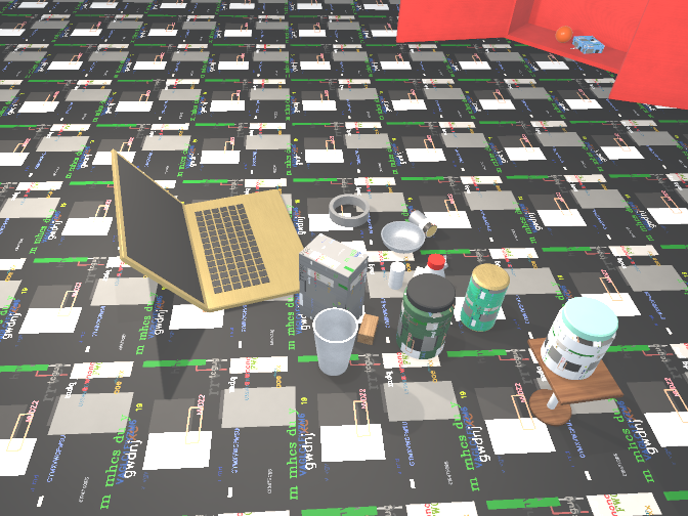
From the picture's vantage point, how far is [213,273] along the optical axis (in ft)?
3.62

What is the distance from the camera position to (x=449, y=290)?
92.1 centimetres

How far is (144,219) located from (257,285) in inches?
9.77

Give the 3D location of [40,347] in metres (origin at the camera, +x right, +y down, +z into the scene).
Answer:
(-0.544, 0.161, 0.965)

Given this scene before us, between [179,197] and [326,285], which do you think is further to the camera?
[179,197]

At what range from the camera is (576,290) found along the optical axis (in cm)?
113.4

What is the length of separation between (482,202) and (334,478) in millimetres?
777

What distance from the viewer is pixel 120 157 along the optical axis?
1114 millimetres

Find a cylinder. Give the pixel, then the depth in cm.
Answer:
(396, 275), 108.4 cm

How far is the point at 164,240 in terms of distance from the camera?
1053mm

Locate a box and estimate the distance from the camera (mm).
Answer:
[331, 277], 933 mm

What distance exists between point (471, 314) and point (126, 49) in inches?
60.58

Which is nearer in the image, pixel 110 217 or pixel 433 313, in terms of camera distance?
pixel 433 313

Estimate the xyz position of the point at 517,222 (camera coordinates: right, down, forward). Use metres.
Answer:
(0.401, -0.082, 1.284)

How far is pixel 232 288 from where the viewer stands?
107.6 cm

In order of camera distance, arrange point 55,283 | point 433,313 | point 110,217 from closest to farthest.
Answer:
point 433,313 → point 55,283 → point 110,217

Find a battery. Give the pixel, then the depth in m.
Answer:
(423, 223), 1.220 m

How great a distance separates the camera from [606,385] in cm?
82.1

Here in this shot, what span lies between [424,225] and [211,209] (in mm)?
483

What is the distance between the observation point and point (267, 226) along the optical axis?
1215 millimetres
